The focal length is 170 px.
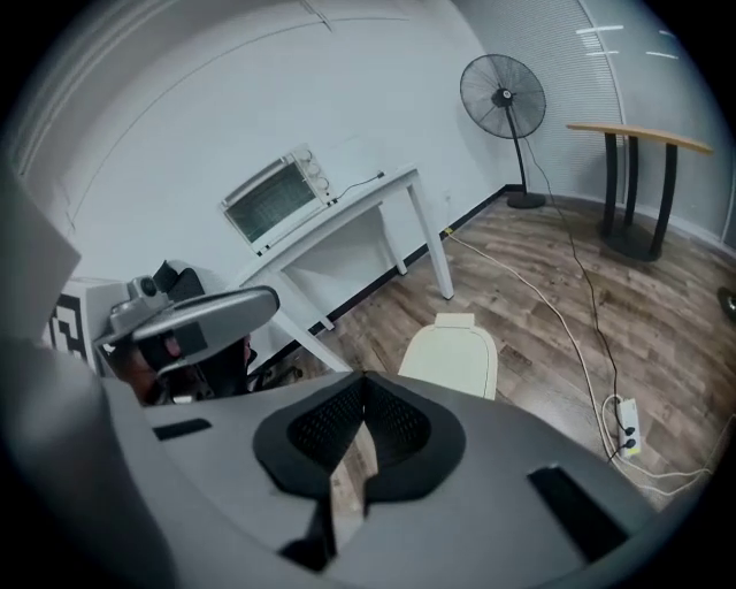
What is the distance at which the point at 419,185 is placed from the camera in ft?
2.096

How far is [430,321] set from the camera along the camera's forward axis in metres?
0.945

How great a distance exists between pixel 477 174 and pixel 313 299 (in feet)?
6.474

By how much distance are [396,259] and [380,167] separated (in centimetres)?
68.9

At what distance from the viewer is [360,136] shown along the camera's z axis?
94.5cm

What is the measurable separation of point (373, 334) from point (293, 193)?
0.892m

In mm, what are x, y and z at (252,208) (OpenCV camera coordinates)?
(-425, -293, 546)

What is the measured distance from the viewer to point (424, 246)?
1.471 m

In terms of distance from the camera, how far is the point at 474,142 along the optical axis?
1.239 m

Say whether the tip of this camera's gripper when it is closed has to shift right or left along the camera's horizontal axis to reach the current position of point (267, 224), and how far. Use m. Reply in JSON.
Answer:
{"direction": "left", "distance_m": 0.374}

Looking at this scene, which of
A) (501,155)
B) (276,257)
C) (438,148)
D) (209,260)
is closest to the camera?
(276,257)

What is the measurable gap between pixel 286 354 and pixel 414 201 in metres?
1.433

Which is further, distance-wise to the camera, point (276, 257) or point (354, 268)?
point (354, 268)

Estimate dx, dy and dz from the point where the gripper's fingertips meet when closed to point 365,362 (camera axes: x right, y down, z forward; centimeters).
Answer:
(-0.2, 38.5, 85.2)

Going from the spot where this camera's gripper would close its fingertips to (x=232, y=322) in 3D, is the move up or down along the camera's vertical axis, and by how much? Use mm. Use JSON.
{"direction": "up", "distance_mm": 29}

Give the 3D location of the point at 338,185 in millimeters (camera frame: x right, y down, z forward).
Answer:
(-183, -669, 1038)

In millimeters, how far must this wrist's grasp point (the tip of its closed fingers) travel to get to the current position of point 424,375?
332

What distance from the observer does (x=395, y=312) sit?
3.756ft

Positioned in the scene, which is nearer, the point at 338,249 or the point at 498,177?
the point at 338,249

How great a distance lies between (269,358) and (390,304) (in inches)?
43.02

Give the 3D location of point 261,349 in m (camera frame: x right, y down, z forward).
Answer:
(-0.849, 0.499, 1.238)

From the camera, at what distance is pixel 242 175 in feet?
2.588

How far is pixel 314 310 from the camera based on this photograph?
1.231 m

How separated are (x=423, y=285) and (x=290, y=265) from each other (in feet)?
3.079

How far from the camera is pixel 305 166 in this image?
55.1cm

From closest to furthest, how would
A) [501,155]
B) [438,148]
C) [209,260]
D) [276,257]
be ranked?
[276,257] → [209,260] → [438,148] → [501,155]

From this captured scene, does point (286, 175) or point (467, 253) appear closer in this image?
point (286, 175)
